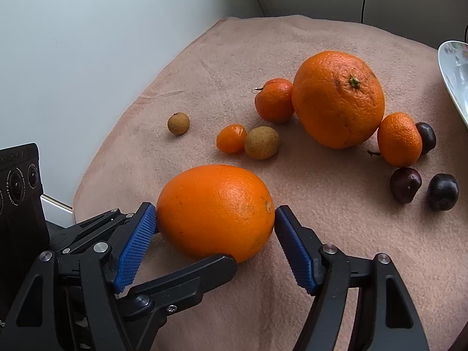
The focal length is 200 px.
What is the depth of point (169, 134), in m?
0.241
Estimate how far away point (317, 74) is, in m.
0.111
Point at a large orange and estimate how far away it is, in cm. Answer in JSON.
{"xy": [212, 208], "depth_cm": 9.5}
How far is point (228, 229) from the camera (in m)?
0.092
